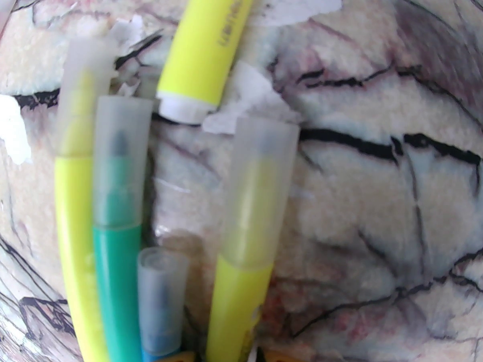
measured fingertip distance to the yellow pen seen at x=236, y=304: 32 mm.
